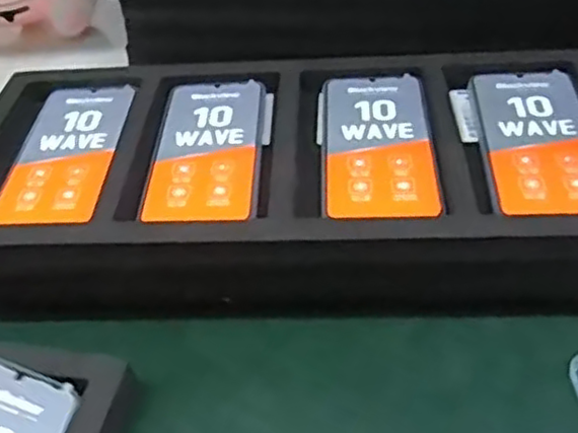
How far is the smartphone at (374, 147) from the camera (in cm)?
51.1
